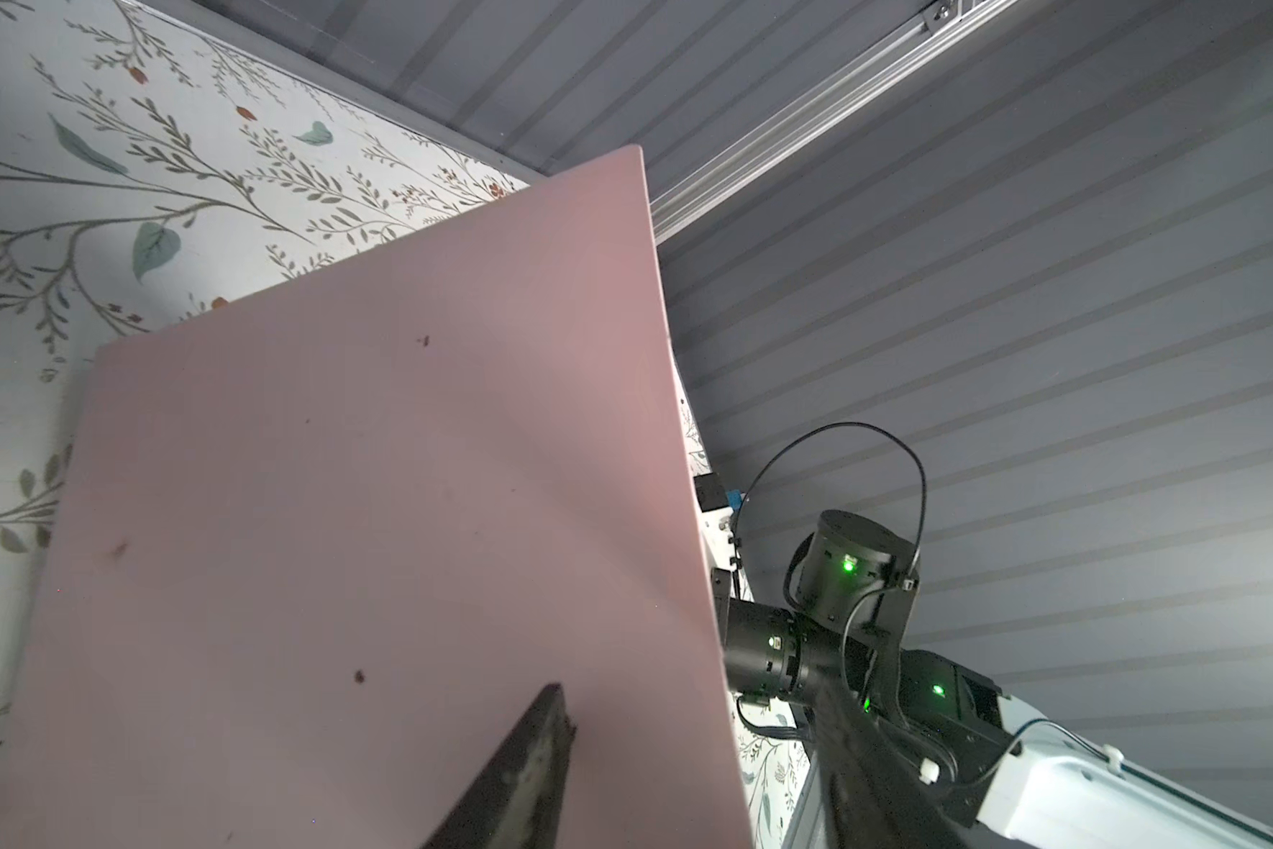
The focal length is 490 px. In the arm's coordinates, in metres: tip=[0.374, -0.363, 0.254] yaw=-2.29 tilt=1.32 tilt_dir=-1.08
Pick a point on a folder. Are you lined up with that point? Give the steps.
Folder: pixel (357, 486)
Where the gripper would land, going straight down: (687, 712)
Gap right in the picture: about -0.048 m
Gap up in the picture: about 0.049 m
Picture right, in the arm's axes = (cos(yaw), sin(yaw)) = (cos(-2.29), sin(-2.29)) = (-0.659, -0.752)
Picture up, in the arm's axes = (-sin(yaw), cos(yaw)) = (0.752, -0.659)
Move = gap right * picture right + gap up * picture up = -0.048 * (-0.659, -0.752) + 0.049 * (0.752, -0.659) = (0.068, 0.004) m
New position = tip + move = (0.374, -0.363) + (0.068, 0.004) = (0.442, -0.359) m
Distance to move = sqrt(0.068^2 + 0.004^2) = 0.068 m
Lined up (within 0.02 m)? 0.068 >= 0.02, so no
